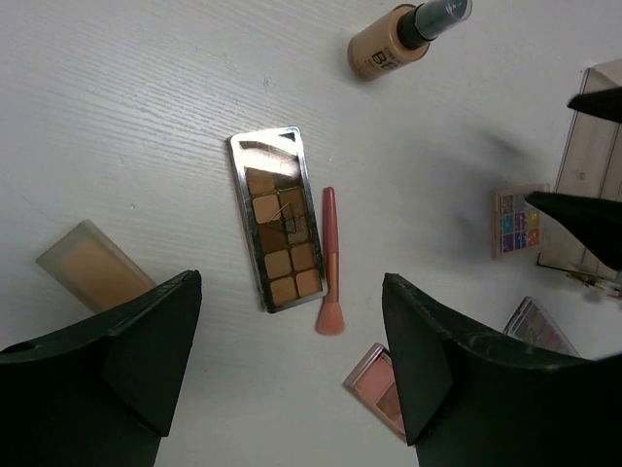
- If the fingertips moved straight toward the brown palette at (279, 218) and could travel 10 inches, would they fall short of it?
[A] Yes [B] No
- B
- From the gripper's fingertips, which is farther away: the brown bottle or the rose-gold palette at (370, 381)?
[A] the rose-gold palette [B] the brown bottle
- A
